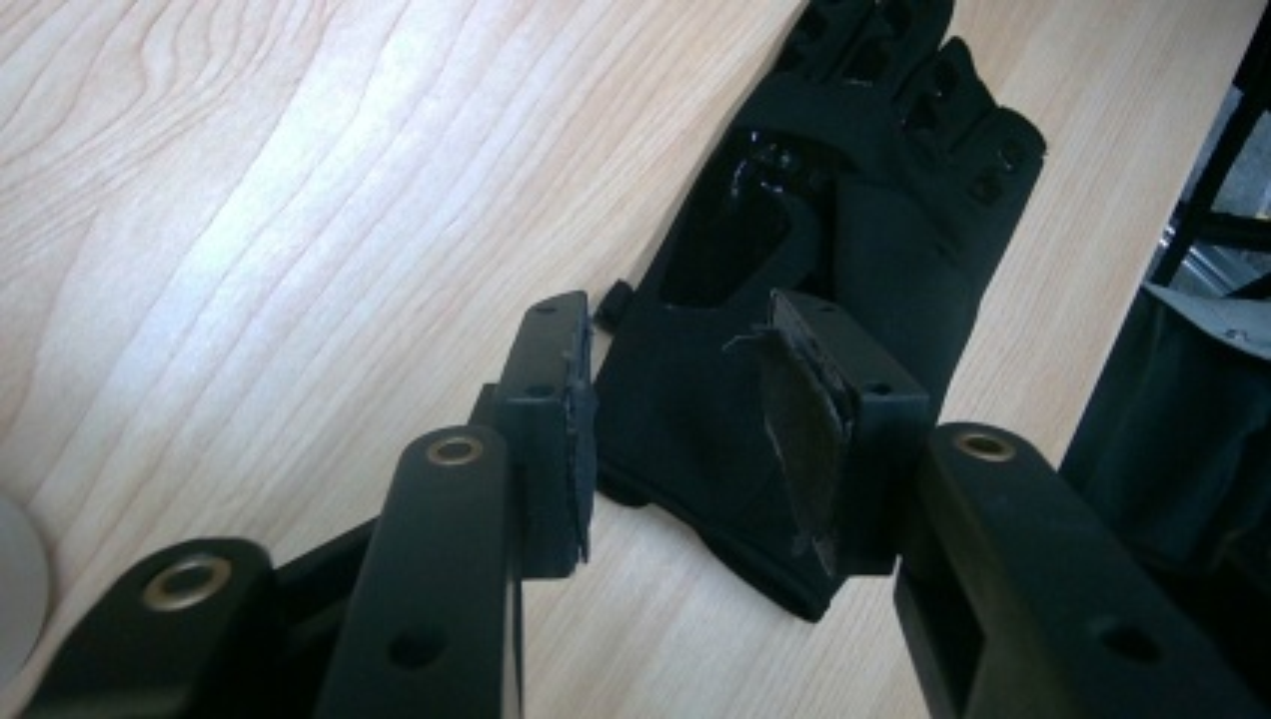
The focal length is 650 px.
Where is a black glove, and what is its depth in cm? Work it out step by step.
Location: (858, 199)
Edge pixels: (686, 205), (959, 355)
Span in pixels = √((959 − 686)² + (355 − 205)²) = 311 px
True span ≈ 9.2 cm
Depth = focal length × true span / span in pixels = 650 × 9.2 / 311 = 19.2 cm
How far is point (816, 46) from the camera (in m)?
0.204
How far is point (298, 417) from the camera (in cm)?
16.0
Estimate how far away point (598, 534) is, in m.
0.171
